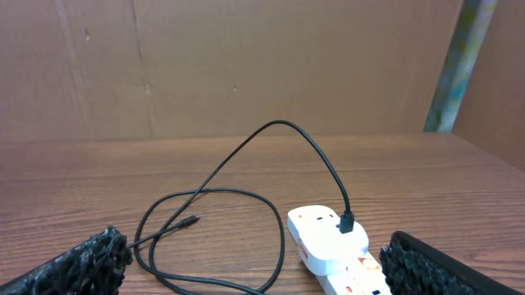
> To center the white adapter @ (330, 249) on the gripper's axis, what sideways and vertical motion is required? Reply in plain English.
The gripper should go 69 millimetres right and 130 millimetres down.
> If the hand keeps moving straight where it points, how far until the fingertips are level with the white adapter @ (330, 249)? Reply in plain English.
125 millimetres from the fingertips.
